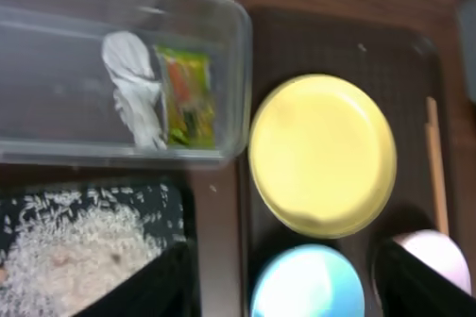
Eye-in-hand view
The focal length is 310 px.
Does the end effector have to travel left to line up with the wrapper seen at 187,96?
yes
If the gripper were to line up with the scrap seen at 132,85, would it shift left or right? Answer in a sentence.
To center on the scrap seen at 132,85, the arm must translate left.
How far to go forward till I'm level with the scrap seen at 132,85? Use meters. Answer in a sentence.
To be level with the scrap seen at 132,85, the gripper must still advance 0.205 meters.
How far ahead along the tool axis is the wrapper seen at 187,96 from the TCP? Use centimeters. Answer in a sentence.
In the gripper's forward direction, the gap from the tips to the wrapper seen at 187,96 measures 21.5 centimeters.
